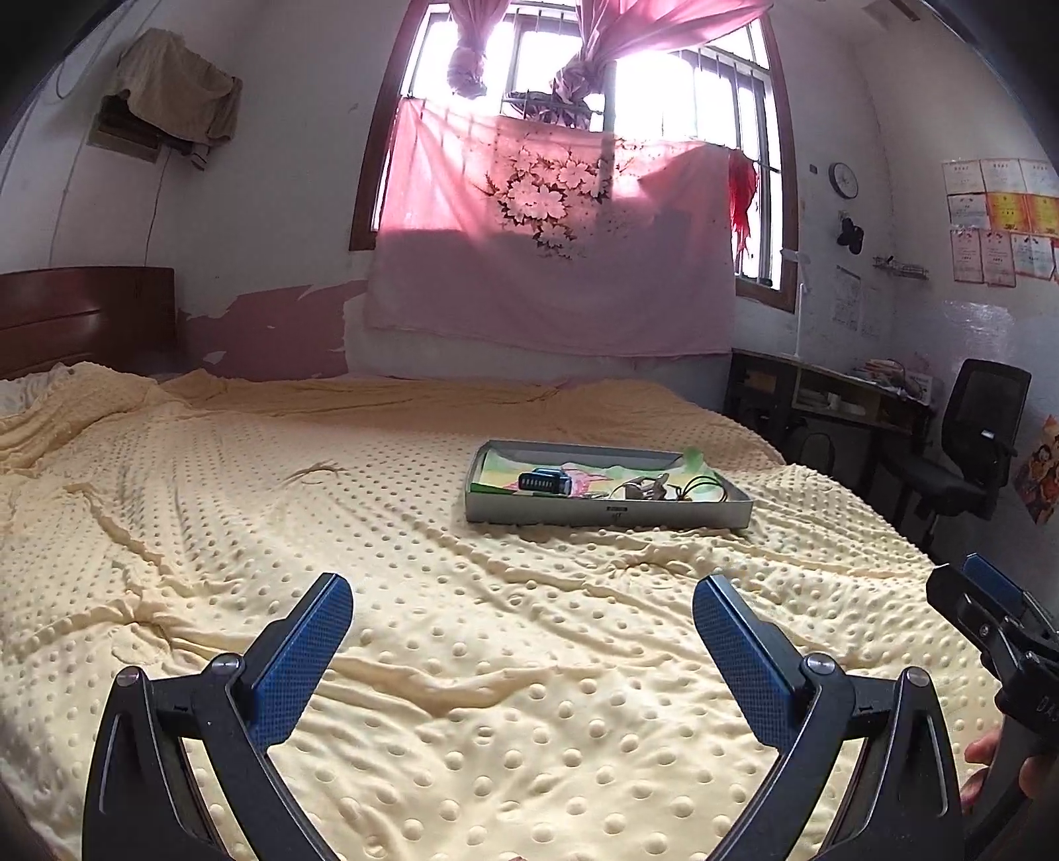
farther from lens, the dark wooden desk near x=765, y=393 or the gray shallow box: The dark wooden desk
